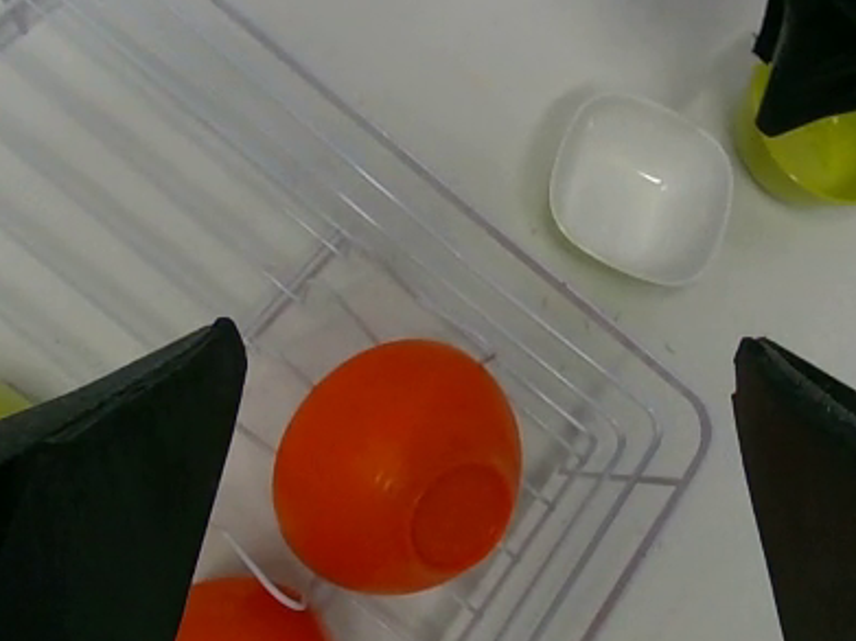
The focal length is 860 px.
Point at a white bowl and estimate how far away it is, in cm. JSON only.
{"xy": [642, 180], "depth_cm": 52.0}
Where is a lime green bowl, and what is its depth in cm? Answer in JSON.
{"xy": [846, 158], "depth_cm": 55.1}
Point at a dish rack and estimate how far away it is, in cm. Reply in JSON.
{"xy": [82, 167], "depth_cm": 42.5}
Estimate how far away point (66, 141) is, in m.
0.427
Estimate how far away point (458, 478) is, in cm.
33.4
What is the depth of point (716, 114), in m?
0.550
